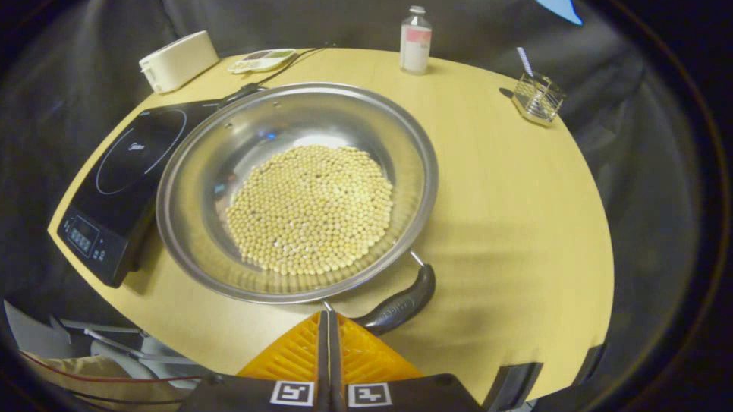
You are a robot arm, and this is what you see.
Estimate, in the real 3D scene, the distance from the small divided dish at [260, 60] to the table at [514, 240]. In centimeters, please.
70.1 cm
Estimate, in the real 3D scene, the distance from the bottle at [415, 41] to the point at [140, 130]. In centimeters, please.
55.4 cm
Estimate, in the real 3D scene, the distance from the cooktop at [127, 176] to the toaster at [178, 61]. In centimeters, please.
49.1 cm
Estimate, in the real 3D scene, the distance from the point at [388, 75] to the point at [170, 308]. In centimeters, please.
59.1 cm
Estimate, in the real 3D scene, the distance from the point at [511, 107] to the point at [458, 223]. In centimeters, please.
37.4 cm
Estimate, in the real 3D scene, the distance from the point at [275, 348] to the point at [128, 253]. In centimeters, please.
22.0 cm
